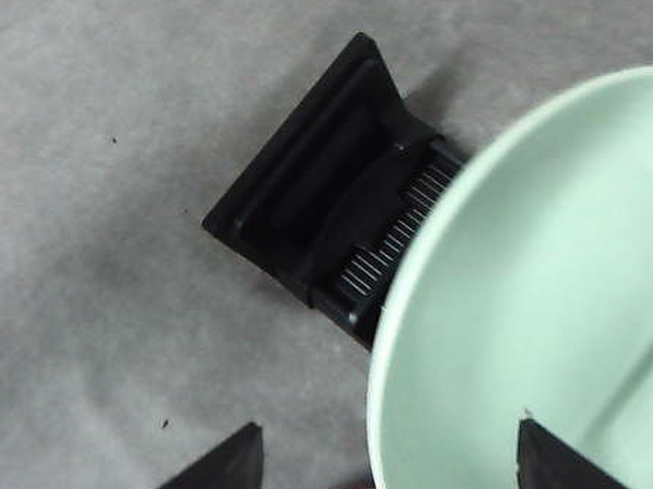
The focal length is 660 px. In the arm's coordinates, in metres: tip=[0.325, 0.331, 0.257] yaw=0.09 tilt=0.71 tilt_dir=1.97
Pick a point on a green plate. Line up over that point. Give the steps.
Green plate: pixel (595, 303)
Going straight down, the gripper lands at: (478, 469)
Offset right in the picture ~ 0.048 m
Offset up in the picture ~ 0.064 m
Picture right, in the arm's axes = (cos(yaw), sin(yaw)) = (cos(0.09), sin(0.09)) = (0.996, 0.090)
Picture up, in the arm's axes = (-sin(yaw), cos(yaw)) = (-0.090, 0.996)
Move = offset right * picture right + offset up * picture up = 0.048 * (0.996, 0.090) + 0.064 * (-0.090, 0.996) = (0.042, 0.068) m
New position = tip + move = (0.325, 0.331) + (0.042, 0.068) = (0.367, 0.399) m
Length of the move = sqrt(0.042**2 + 0.068**2) = 0.080 m
Lined up before moving (within 0.02 m)? 0.080 >= 0.02, so no
